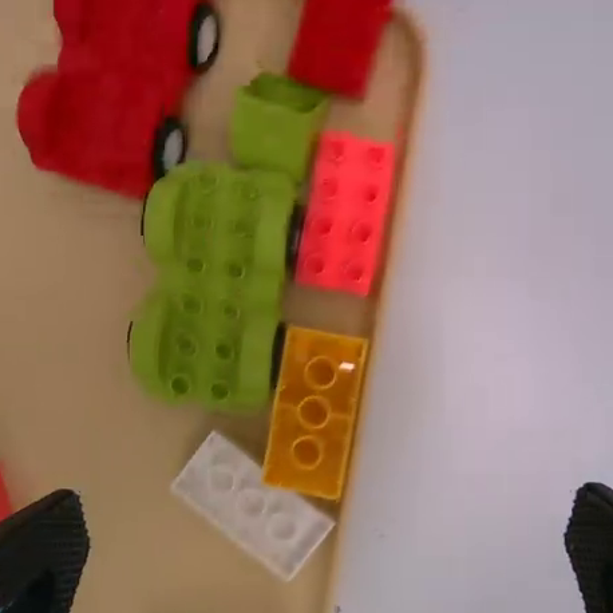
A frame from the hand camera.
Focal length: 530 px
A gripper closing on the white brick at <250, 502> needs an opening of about 2.8 cm.
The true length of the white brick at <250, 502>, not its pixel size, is 6.5 cm.
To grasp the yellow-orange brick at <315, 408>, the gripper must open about 3.3 cm.
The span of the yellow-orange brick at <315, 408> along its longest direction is 6.4 cm.
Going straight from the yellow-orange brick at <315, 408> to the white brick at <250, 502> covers 5.1 cm.
